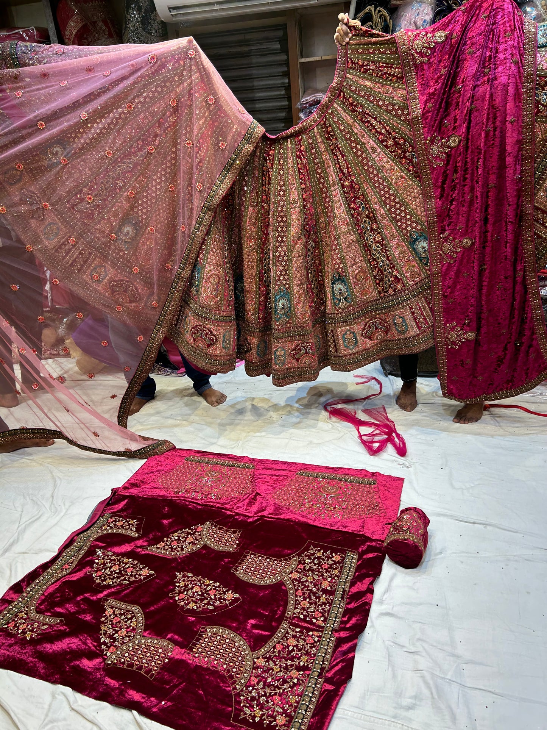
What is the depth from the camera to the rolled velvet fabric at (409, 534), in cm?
159.1
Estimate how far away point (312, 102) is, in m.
3.123
